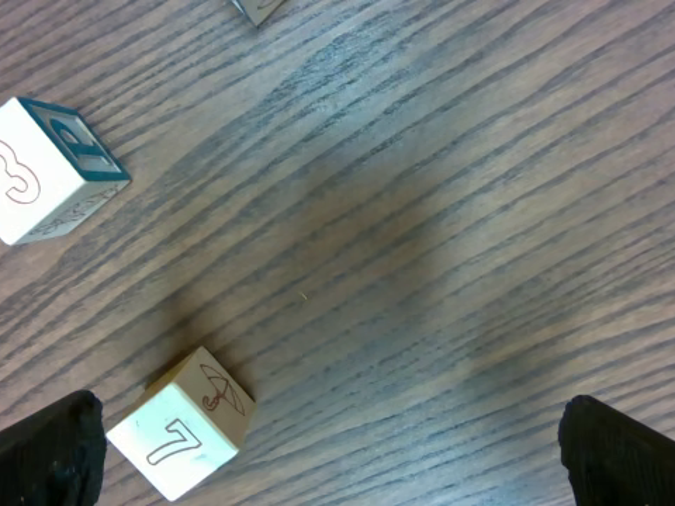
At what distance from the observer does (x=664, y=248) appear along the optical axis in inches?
6.11

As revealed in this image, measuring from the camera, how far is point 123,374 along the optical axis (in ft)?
0.546

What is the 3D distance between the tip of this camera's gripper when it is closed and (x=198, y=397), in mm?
64

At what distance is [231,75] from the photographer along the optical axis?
14.7 centimetres

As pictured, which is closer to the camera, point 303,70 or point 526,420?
point 303,70

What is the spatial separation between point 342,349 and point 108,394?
8.8cm

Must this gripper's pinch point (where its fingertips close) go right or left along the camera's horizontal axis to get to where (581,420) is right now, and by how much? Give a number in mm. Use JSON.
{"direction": "right", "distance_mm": 46}

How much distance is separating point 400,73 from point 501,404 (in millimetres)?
122

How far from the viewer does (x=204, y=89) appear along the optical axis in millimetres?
148

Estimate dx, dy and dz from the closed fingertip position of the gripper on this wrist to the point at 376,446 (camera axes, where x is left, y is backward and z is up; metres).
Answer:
(-0.014, -0.075, -0.038)

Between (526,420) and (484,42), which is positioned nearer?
(484,42)

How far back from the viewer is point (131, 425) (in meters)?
0.137

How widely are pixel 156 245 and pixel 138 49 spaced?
6.4 cm

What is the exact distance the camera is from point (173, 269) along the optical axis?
0.159m

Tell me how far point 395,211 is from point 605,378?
0.099 metres

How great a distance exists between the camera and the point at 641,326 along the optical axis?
0.160m

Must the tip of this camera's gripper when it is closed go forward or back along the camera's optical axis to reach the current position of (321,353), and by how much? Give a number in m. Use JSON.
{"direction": "forward", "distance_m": 0.069}

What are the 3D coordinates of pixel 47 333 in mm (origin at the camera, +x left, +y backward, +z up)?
(104, -164, -29)

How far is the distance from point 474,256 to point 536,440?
0.247 feet

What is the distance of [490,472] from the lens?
6.75 inches

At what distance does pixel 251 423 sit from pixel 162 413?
0.041 metres

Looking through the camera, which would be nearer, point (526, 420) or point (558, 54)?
point (558, 54)

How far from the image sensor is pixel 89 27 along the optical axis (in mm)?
145

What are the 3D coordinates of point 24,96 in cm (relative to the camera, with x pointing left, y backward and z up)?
(10.3, -14.9, 5.1)

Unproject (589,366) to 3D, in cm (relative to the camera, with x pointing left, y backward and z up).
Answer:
(-9.1, -16.3, -4.1)
